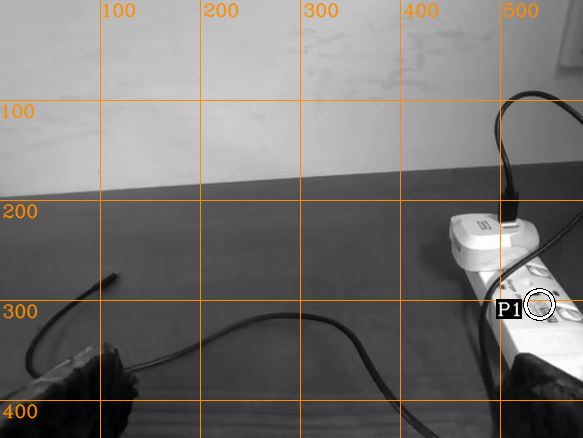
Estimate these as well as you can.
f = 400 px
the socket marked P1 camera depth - 12 in
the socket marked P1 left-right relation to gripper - right
